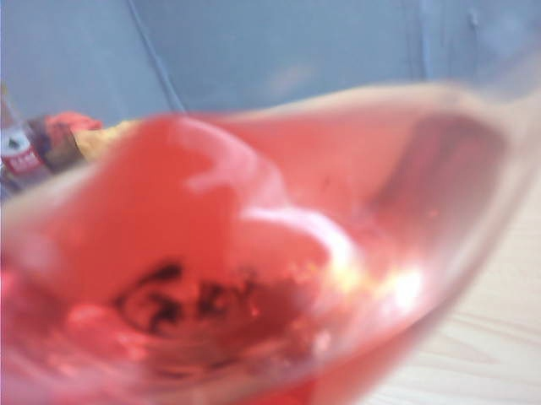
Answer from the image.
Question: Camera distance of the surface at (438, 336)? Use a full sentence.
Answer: The distance between the lens and the surface at (438, 336) is 0.305 meters.

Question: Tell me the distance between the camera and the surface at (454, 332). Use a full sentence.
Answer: Seen from the camera, the surface at (454, 332) lies at a depth of 0.305 meters.

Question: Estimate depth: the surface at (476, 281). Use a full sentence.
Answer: As far as I can tell, the surface at (476, 281) is 0.350 meters from the camera.

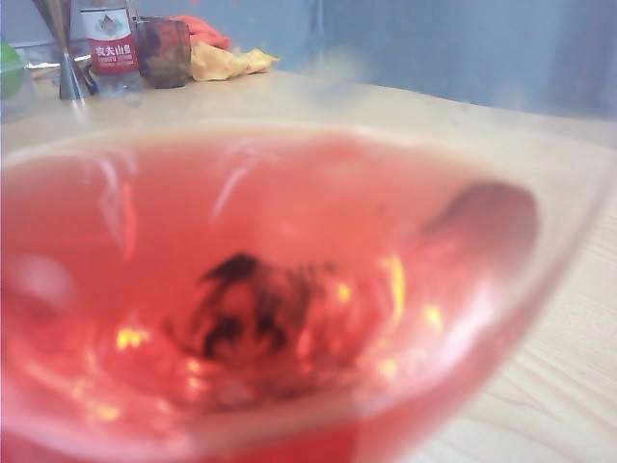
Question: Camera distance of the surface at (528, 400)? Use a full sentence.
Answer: The distance between the lens and the surface at (528, 400) is 0.201 meters.

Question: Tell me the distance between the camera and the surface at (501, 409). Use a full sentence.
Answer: Seen from the camera, the surface at (501, 409) lies at a depth of 0.196 meters.

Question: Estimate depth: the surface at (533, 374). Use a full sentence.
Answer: As far as I can tell, the surface at (533, 374) is 0.215 meters from the camera.

